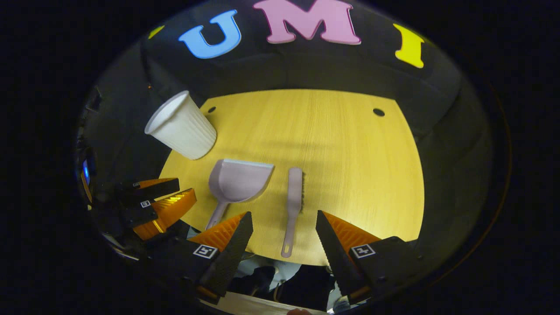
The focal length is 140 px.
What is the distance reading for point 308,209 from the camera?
34.0 centimetres

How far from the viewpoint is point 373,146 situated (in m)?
0.386

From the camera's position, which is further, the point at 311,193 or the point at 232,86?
the point at 232,86

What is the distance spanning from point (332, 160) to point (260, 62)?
1.644 ft

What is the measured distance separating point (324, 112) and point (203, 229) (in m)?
0.626

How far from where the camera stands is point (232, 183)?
16.15 inches

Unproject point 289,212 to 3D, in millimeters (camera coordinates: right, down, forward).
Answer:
(20, 138, 311)

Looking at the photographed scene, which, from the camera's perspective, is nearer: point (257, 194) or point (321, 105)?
point (257, 194)

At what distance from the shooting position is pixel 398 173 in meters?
0.326

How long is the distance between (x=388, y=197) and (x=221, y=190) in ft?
1.660

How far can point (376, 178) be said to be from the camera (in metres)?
0.338

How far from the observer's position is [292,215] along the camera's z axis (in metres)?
0.306

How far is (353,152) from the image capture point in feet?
1.287

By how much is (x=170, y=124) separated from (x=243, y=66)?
1.331 feet

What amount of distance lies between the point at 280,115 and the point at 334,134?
0.720ft

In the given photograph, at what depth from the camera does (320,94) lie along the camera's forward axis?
1.714 ft

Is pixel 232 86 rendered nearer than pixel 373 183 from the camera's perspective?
No

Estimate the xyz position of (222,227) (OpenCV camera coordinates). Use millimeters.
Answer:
(-53, 70, 107)

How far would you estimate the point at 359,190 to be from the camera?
336 mm

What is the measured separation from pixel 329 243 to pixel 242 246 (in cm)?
7.6

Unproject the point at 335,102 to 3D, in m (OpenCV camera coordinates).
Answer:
(0.220, -0.270, 0.491)
